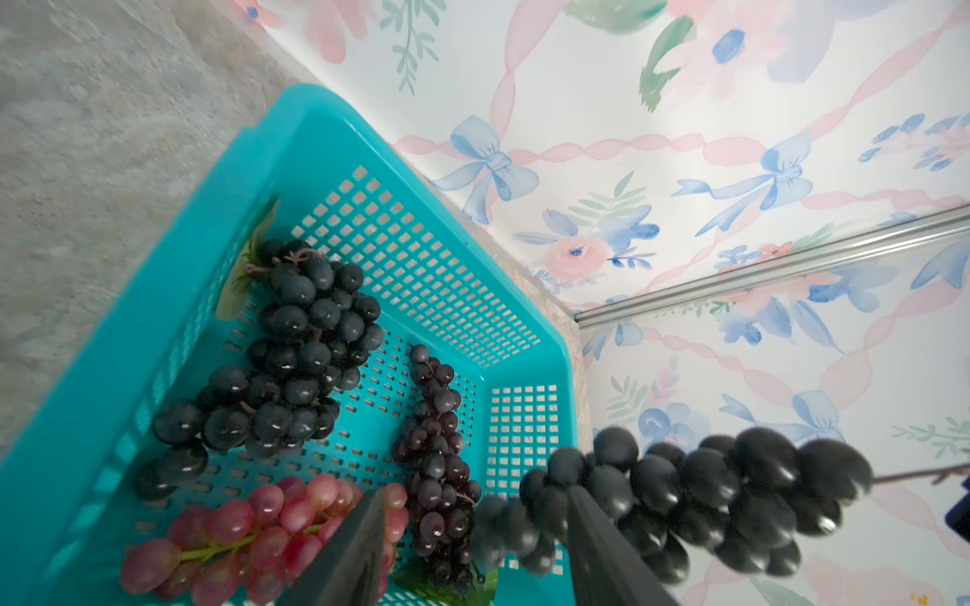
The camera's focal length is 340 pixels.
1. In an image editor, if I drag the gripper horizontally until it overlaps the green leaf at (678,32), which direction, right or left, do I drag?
Right
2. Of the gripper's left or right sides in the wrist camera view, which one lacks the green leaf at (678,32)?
Left
